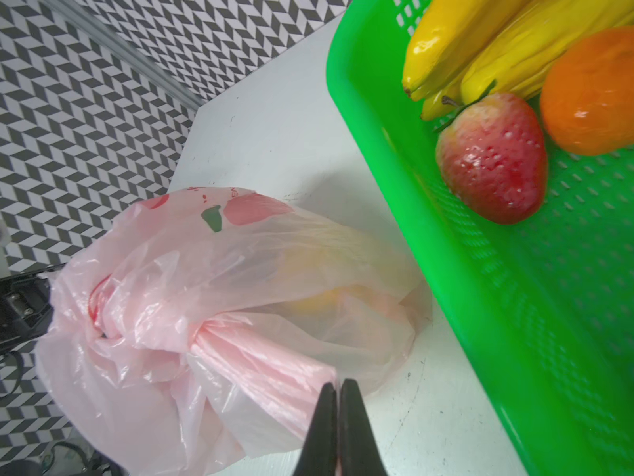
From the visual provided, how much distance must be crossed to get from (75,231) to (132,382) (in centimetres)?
66.7

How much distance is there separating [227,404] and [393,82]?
24.9 centimetres

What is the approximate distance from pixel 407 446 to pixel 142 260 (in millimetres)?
199

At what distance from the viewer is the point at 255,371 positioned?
11.1 centimetres

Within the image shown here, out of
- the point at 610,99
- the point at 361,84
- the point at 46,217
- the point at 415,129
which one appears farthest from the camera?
the point at 46,217

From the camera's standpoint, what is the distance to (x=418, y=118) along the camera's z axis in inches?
9.33

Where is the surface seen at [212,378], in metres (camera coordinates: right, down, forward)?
(-0.048, 0.061, 0.123)

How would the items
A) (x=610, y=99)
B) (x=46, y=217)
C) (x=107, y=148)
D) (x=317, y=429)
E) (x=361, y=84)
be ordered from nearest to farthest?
(x=317, y=429)
(x=610, y=99)
(x=361, y=84)
(x=46, y=217)
(x=107, y=148)

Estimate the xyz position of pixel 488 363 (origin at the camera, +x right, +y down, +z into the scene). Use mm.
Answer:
(57, 39, 85)

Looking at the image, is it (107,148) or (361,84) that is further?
(107,148)

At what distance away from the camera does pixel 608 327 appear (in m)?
0.128

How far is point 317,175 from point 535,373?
285 mm

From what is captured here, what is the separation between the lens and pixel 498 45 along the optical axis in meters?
0.157

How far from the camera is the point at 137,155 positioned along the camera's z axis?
0.726 metres

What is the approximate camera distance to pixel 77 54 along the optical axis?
63.7 centimetres

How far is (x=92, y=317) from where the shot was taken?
152 mm

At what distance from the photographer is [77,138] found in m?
0.638

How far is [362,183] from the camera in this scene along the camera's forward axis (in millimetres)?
276

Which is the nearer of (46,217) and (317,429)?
(317,429)

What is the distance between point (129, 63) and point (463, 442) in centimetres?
93.2

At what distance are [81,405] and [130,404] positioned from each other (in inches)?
1.10

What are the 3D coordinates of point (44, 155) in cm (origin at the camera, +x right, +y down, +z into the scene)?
(-57.7, -16.2, 60.0)

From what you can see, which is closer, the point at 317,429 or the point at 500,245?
the point at 317,429
